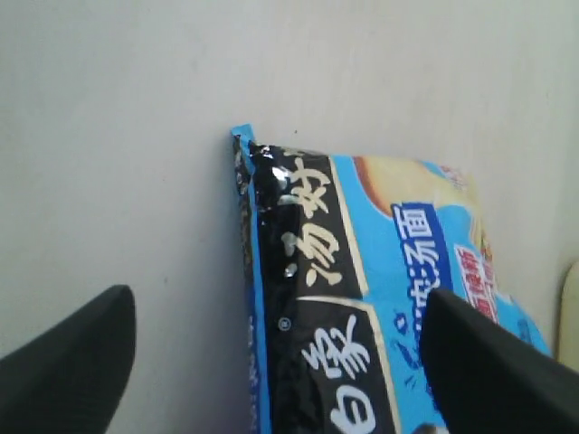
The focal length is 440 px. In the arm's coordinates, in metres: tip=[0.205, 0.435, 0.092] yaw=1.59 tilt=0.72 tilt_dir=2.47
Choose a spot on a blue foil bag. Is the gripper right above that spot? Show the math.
Blue foil bag: pixel (380, 272)
Where the gripper would land: (177, 300)
Offset right in the picture ≈ 0.066 m
Offset up in the picture ≈ 0.014 m
Picture right, in the arm's axes = (cos(yaw), sin(yaw)) = (cos(1.59), sin(1.59)) = (-0.019, 1.000)
Picture up, in the arm's axes = (-sin(yaw), cos(yaw)) = (-1.000, -0.019)
Move = offset right × picture right + offset up × picture up = 0.066 × (-0.019, 1.000) + 0.014 × (-1.000, -0.019) = (-0.015, 0.066) m
Goal = tip + move = (0.205, 0.435) + (-0.015, 0.066) = (0.190, 0.501) m
Distance to move = √((-0.015)² + 0.066²) = 0.068 m
Lined up (within 0.02 m)? 0.068 ≥ 0.02, so no
